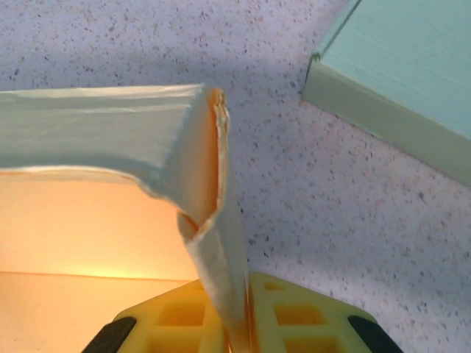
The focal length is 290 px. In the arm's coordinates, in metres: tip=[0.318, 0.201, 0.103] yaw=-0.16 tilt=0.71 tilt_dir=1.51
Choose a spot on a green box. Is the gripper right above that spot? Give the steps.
Green box: at (412, 81)
Going straight down, the gripper lands at: (240, 286)
Offset right in the picture ≈ 0.090 m
Offset up in the picture ≈ 0.099 m
Picture right, in the arm's axes = (cos(yaw), sin(yaw)) = (cos(-0.16), sin(-0.16)) = (0.987, -0.159)
Picture up, in the arm's axes = (-sin(yaw), cos(yaw)) = (0.159, 0.987)
Move = offset right · picture right + offset up · picture up = 0.090 · (0.987, -0.159) + 0.099 · (0.159, 0.987) = (0.105, 0.083) m
Target = tip + move = (0.318, 0.201) + (0.105, 0.083) = (0.423, 0.284) m
Length of the move = √(0.105² + 0.083²) = 0.134 m
Lined up (within 0.02 m)? 0.134 ≥ 0.02, so no
